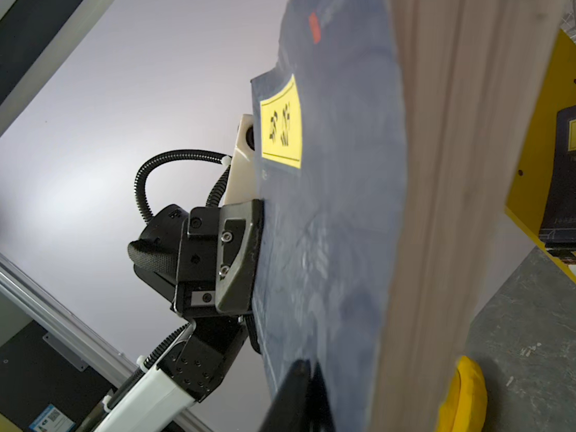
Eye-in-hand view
Estimate the real-world distance between the spot at pixel (282,129) and the spot at pixel (333,428). -> 0.104 metres
Give me the range from the camera to the spot at pixel (333,428). -> 0.073 metres
dist the spot at pixel (95,174) to the spot at pixel (181,112)? -> 0.206 metres
Where along the depth axis is the spot at pixel (95,174), counting from the camera? -> 0.759 metres
What's the 3D distance the spot at pixel (68,134) to the spot at pixel (162,51)? -> 0.241 metres
